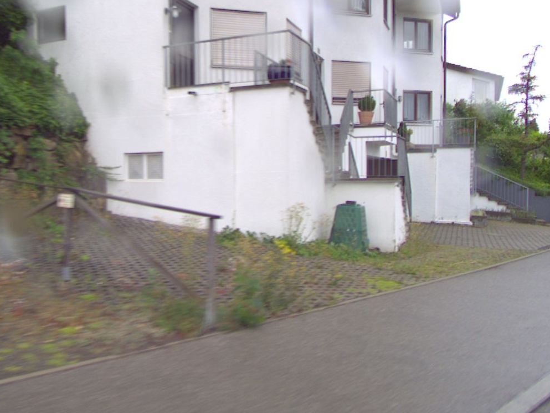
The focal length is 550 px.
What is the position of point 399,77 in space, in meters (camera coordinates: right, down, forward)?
(4.73, -4.87, 22.76)

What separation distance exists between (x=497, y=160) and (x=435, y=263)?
18.4m

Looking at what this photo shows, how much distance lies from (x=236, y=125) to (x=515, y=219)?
16.3 meters

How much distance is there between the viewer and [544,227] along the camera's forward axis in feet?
69.3

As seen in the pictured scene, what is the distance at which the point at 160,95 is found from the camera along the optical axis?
435 inches

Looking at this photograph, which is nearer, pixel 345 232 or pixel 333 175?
pixel 345 232

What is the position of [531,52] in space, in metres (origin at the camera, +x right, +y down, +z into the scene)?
(10.25, -6.08, 24.82)

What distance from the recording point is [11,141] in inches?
367

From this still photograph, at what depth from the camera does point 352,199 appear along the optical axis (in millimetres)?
12420

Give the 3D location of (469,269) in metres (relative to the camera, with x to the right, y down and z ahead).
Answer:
(3.27, 1.03, 10.39)

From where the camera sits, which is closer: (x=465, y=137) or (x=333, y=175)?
(x=333, y=175)

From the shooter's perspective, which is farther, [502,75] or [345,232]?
[502,75]

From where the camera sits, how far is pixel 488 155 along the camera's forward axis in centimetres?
2582

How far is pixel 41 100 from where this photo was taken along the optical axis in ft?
34.0

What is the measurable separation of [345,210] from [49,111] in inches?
257

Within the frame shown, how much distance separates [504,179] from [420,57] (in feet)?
20.0

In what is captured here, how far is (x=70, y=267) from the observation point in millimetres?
6199

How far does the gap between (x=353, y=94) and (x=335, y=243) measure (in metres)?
7.77

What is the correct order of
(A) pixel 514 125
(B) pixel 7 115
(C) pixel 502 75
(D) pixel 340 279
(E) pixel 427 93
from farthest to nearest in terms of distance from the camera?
(C) pixel 502 75 > (A) pixel 514 125 > (E) pixel 427 93 > (B) pixel 7 115 > (D) pixel 340 279

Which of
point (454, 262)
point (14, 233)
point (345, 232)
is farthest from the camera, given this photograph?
point (345, 232)

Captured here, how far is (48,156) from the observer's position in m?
10.4

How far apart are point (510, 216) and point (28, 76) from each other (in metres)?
19.5

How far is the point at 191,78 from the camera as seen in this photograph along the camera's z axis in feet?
41.1
